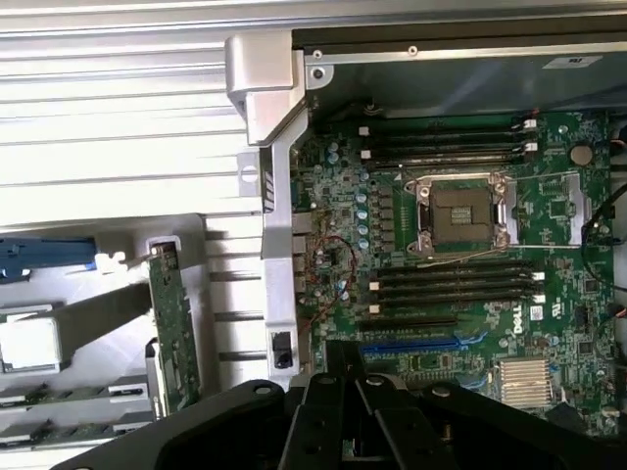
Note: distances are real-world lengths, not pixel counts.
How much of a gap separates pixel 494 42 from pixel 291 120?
11.5cm

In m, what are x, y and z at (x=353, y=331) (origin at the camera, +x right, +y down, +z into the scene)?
(0.037, 0.086, 0.358)

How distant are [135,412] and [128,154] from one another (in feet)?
0.817

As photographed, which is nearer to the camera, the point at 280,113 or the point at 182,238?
the point at 280,113

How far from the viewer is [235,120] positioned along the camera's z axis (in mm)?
369

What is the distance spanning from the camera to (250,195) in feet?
0.713

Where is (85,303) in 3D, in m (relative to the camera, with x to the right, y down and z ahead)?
(-0.163, 0.046, 0.275)

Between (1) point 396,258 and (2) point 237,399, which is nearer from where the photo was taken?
(2) point 237,399

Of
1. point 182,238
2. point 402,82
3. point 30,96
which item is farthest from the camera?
point 30,96

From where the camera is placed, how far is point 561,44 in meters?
0.201

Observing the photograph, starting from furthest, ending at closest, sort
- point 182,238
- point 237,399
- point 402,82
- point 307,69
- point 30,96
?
point 30,96 → point 182,238 → point 402,82 → point 307,69 → point 237,399

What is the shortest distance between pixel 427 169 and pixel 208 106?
216mm

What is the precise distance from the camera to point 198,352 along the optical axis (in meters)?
0.367

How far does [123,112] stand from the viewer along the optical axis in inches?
14.59

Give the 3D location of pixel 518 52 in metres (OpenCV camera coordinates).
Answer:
(0.109, -0.099, 0.202)

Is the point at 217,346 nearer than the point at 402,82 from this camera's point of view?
No

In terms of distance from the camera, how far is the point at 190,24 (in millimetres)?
365

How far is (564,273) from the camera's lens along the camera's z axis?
35.6 cm

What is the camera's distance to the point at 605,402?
360mm

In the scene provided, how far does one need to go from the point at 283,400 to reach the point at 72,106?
1.282ft

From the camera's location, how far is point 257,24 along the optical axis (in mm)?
358

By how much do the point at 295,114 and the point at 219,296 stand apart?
218 millimetres

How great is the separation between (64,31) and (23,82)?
0.064 m
